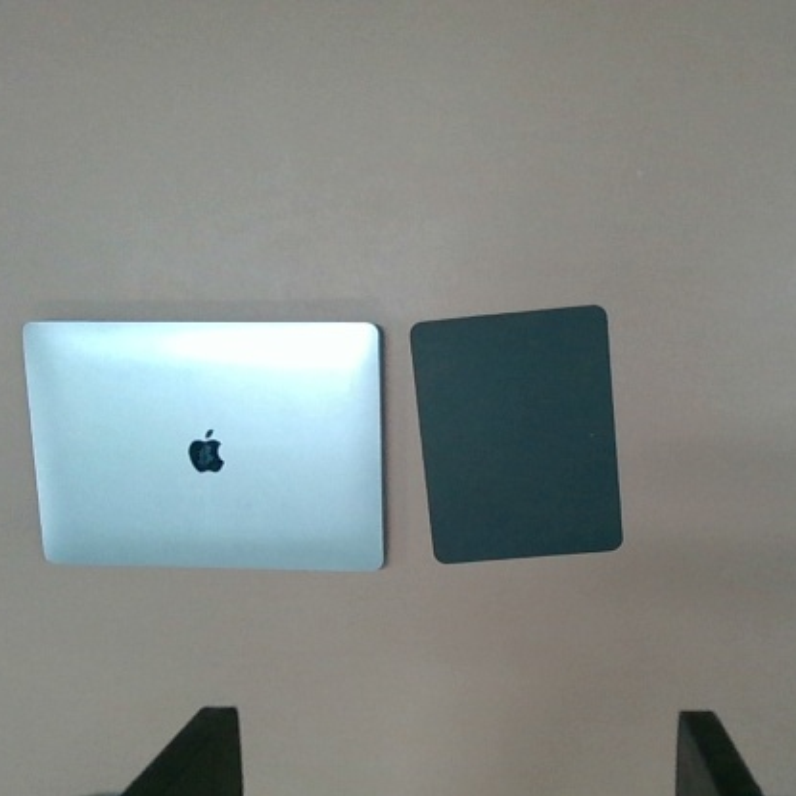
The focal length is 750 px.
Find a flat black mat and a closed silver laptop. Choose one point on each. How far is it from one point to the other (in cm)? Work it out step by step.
Flat black mat: pixel (518, 436), depth ≈ 63.2 cm
Closed silver laptop: pixel (208, 447), depth ≈ 63.5 cm
Offset in the image plane ≈ 26.6 cm
Depth offset = 63.5 − 63.2 = 0.3 cm
Distance = √(offset in the image plane² + depth offset²) = √(26.6² + 0.3²) = 26.6 cm
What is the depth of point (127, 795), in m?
0.117
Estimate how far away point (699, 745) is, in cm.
13.5
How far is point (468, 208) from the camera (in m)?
0.605
